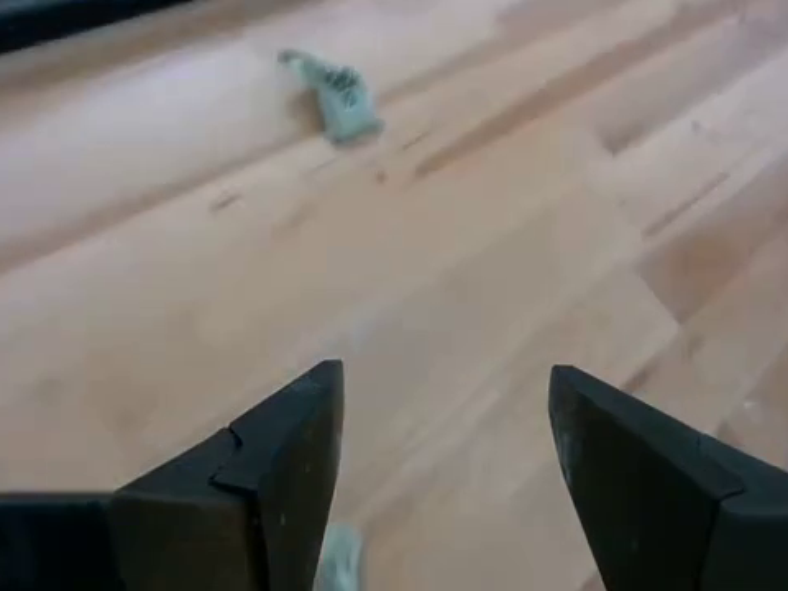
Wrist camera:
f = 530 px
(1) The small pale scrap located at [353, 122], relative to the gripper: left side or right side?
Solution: Left!
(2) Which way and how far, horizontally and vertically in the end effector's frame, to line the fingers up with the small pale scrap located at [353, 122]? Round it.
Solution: It's 4 centimetres left and 5 centimetres up.
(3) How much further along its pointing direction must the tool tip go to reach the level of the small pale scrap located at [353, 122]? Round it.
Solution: Roughly 18 centimetres ahead of the tips.
